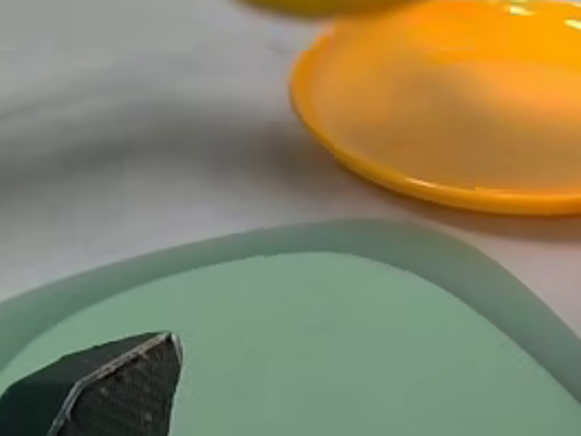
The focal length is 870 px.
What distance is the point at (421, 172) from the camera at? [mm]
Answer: 364 mm.
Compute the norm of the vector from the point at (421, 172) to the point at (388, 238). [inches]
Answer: About 2.0 in, straight-line.
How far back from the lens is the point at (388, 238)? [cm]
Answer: Somewhere near 32.5 cm.
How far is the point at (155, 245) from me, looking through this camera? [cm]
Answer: 33.4 cm, roughly.
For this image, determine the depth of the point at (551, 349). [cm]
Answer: It's roughly 26.7 cm from the lens.
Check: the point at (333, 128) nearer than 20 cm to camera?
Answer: no
